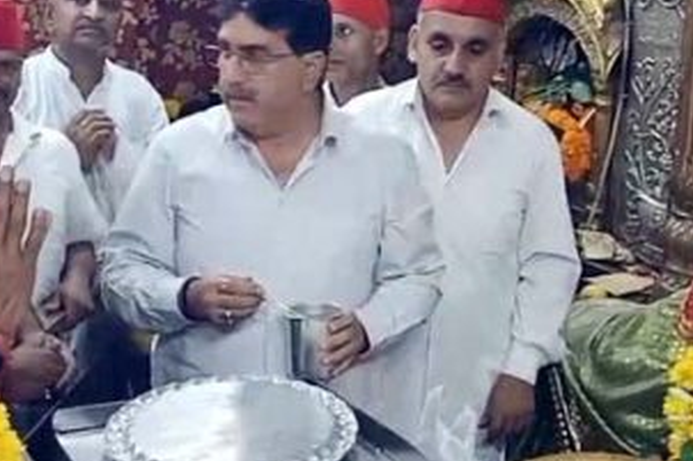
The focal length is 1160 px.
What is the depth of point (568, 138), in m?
1.877
